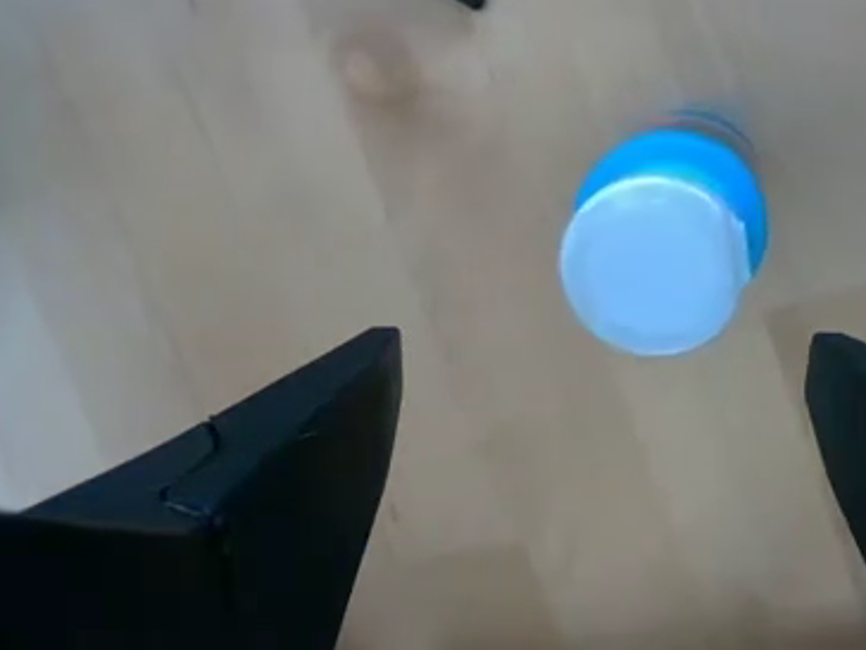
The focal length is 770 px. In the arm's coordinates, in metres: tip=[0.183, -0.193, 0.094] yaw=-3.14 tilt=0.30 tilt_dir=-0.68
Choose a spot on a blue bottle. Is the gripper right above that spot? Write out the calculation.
Blue bottle: at (667, 241)
Spot straight below the gripper: (608, 349)
Gap right in the image ≈ 0.009 m
Gap up in the image ≈ 0.017 m
Image right, in the arm's axes = (cos(yaw), sin(yaw)) = (cos(-3.14), sin(-3.14)) = (-1.000, -0.002)
Image up, in the arm's axes = (-sin(yaw), cos(yaw)) = (0.002, -1.000)
Move = gap right * image right + gap up * image up = 0.009 * (-1.000, -0.002) + 0.017 * (0.002, -1.000) = (-0.009, -0.017) m
Target = tip + move = (0.183, -0.193) + (-0.009, -0.017) = (0.174, -0.210) m
Distance to move = sqrt((-0.009)^2 + (-0.017)^2) = 0.019 m
Lined up (within 0.02 m)? 0.019 < 0.02, so yes
